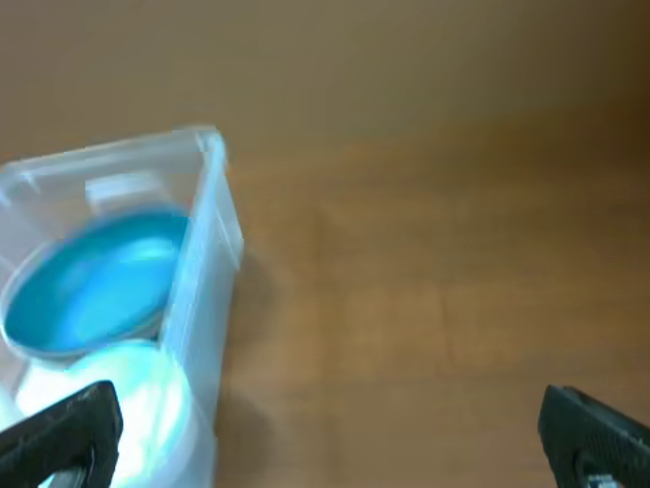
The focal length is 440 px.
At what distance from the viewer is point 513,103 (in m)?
0.63

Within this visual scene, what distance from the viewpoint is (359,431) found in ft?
1.17

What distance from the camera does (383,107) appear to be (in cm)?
63.5

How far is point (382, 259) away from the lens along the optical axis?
495mm

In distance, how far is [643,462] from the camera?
0.06m

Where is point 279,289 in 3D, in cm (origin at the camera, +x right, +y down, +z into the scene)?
(-5.0, 5.0, 49.1)

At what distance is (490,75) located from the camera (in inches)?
23.71

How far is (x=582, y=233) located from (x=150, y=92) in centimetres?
58.2

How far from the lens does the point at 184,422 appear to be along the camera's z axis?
29.6cm

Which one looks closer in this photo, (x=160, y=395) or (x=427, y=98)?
(x=160, y=395)

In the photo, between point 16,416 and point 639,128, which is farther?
point 639,128

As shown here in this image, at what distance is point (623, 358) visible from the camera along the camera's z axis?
0.36 meters

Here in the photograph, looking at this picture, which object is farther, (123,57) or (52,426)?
(123,57)

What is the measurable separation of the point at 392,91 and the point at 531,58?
19.4 cm

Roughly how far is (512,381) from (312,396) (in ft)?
0.56

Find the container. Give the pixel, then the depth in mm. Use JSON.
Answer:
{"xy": [206, 232], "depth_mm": 383}

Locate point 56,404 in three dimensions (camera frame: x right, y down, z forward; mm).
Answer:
(-48, 29, 80)

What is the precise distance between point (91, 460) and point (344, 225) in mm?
474
